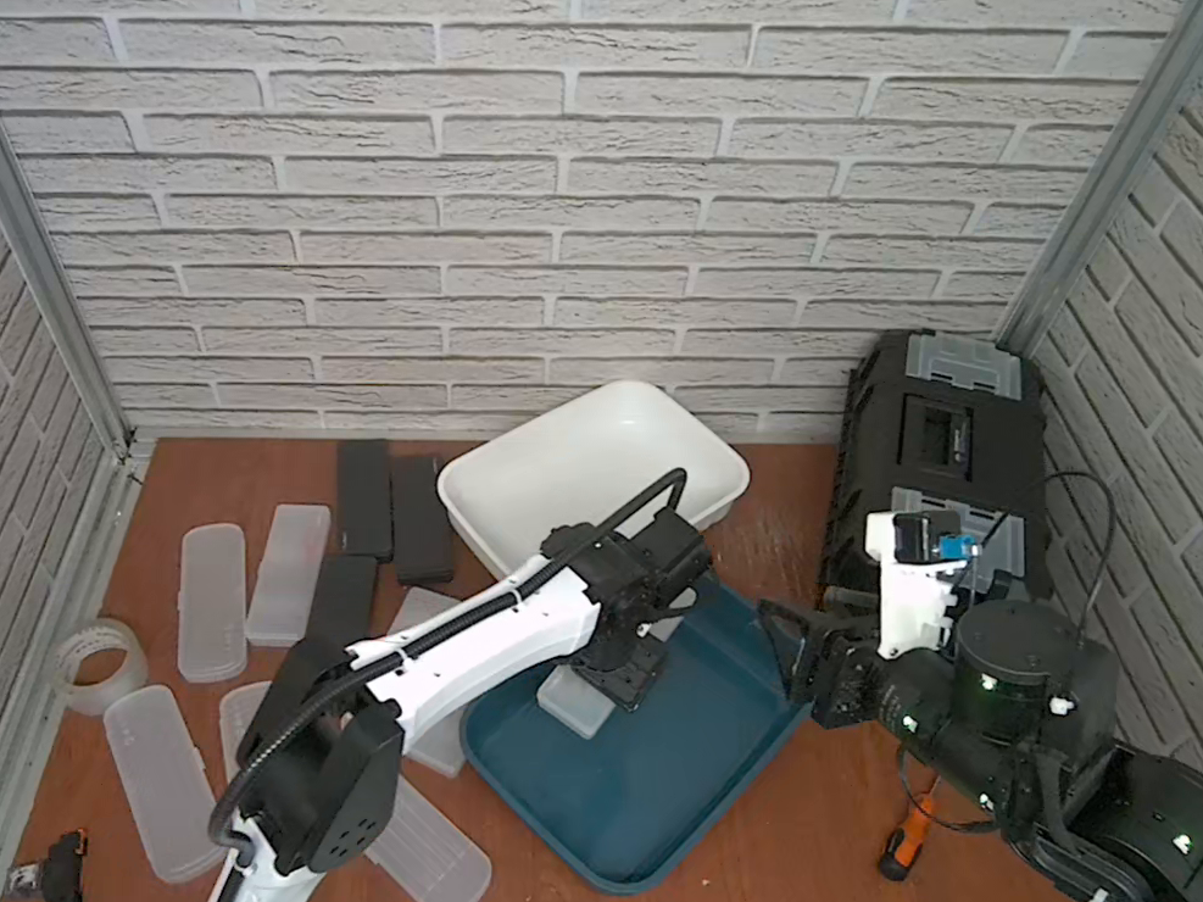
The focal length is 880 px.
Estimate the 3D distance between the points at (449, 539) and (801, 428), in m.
0.551
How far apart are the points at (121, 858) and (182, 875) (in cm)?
6.4
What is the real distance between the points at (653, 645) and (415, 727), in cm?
32.6
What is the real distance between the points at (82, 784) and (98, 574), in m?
0.290
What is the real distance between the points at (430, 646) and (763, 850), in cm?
51.5
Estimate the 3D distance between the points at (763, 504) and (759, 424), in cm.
16.0
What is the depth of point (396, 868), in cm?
85.3
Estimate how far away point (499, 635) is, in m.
0.586
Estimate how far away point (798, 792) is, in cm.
92.1
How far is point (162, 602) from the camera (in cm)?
106.1
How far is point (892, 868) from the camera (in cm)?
84.6
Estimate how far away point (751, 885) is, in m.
0.858
